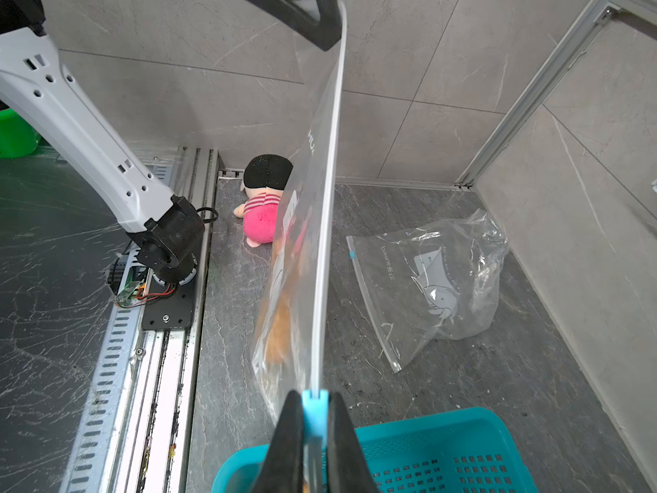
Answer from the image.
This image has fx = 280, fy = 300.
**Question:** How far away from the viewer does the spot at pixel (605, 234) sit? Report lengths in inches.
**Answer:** Approximately 21.3 in.

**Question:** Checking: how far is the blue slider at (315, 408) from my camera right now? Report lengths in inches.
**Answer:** Approximately 3.1 in.

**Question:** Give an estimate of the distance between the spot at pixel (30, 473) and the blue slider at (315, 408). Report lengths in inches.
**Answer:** Approximately 17.8 in.

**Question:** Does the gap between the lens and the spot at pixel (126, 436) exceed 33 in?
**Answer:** No.

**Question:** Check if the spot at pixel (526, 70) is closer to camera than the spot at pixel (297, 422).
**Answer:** No.

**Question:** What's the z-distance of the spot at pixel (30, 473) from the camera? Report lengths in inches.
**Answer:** Approximately 12.0 in.

